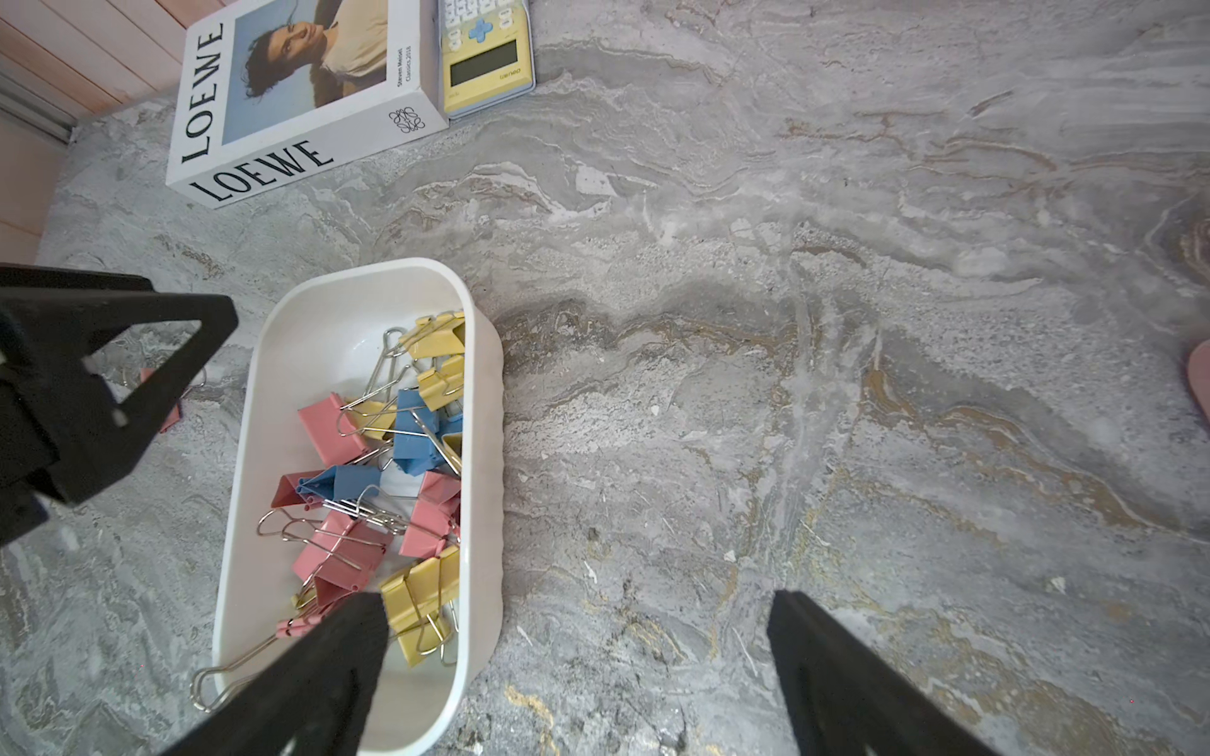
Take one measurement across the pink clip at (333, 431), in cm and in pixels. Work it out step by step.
Physical span ≈ 4.8 cm
Opposite edges: (317, 402), (350, 461)
Span in pixels = √((350 − 317)² + (461 − 402)²) = 68 px
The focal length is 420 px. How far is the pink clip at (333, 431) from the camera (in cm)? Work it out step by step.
Distance = focal length × physical span / span in pixels = 420 × 4.8 / 68 = 29.6 cm
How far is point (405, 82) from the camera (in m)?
0.33
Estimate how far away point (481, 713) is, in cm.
25.6
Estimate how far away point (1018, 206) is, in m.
0.24
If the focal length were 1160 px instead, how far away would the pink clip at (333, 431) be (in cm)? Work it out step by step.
Distance = focal length × physical span / span in pixels = 1160 × 4.8 / 68 = 81.9 cm
